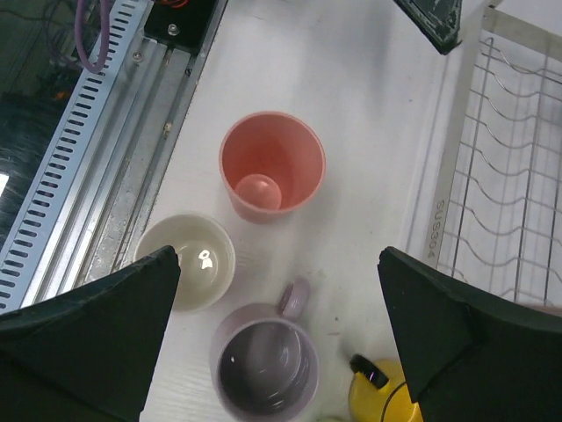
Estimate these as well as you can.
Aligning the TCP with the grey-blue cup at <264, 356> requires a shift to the left.
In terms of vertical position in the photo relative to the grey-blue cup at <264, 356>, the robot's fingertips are further up.
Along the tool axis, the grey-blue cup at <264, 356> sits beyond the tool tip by 0.031 m.
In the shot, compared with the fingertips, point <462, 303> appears lower.
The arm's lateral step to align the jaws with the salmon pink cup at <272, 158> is 0.009 m to the left.
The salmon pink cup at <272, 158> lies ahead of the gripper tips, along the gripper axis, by 0.191 m.
